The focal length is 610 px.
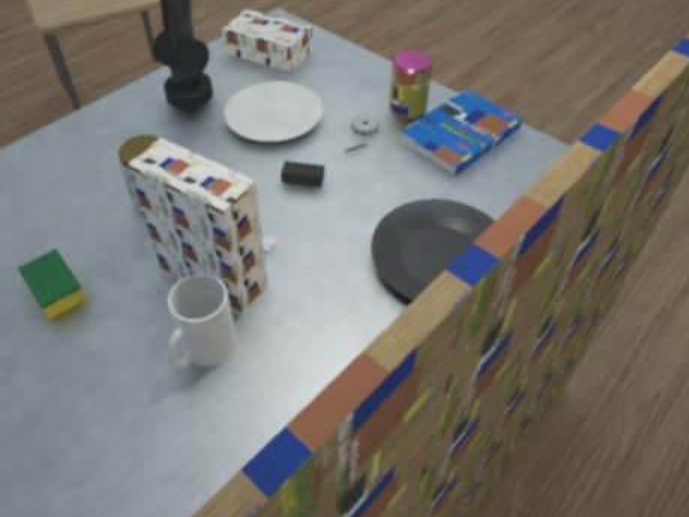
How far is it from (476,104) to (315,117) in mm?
310

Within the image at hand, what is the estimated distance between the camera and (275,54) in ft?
4.147

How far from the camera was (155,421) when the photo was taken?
0.781 metres

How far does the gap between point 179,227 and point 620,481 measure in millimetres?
1187

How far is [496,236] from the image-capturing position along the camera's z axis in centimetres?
40.1

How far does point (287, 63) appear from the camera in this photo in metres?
1.268

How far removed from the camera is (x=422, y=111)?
1.174m

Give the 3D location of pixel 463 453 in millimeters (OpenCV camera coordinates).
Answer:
(137, 225, 745)

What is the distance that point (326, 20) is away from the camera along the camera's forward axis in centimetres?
274.8

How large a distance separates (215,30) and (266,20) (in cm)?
153.3

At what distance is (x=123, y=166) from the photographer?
0.943 meters

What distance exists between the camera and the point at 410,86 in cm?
111.7

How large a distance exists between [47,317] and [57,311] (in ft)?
0.052

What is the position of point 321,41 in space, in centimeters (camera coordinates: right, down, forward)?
(-5.1, -49.1, 135.8)
